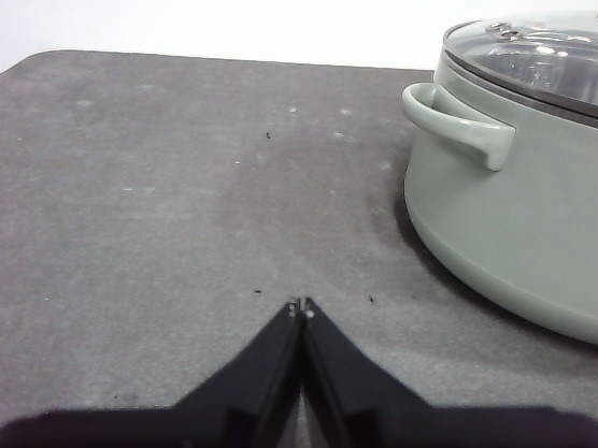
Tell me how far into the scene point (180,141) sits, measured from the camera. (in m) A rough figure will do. ~0.49 meters
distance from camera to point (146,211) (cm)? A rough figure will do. ~38 centimeters
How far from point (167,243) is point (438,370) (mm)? ~198 millimeters
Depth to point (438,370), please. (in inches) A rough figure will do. ~11 inches
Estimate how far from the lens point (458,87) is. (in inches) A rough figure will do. ~11 inches
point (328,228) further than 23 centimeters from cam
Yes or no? Yes
